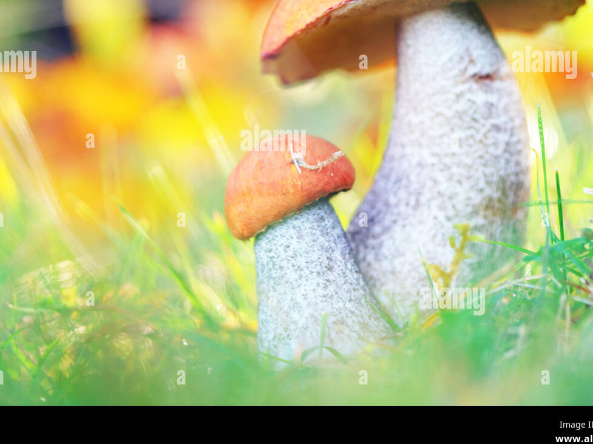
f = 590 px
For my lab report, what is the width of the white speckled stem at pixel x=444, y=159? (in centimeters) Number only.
4.6

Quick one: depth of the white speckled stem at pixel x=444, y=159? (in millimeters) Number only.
184

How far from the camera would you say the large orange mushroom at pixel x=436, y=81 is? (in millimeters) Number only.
186

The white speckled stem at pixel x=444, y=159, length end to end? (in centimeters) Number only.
10.3

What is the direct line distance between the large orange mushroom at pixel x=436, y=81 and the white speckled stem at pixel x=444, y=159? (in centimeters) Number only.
2.5

